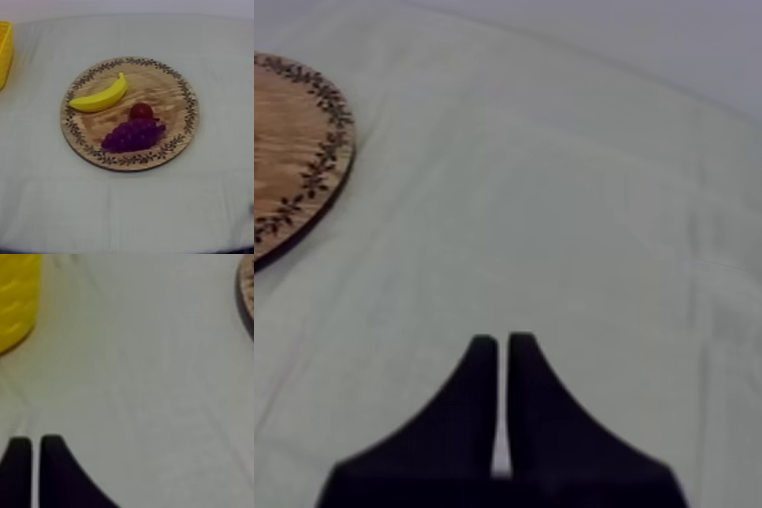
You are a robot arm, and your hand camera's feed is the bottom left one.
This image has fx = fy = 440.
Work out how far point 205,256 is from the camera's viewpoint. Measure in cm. 48.1 cm
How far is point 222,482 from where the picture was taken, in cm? 30.6 cm
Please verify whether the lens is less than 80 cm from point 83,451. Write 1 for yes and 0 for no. 1
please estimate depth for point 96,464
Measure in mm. 325 mm
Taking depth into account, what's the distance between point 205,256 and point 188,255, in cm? 2.0 cm
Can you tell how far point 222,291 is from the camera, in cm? 44.3 cm
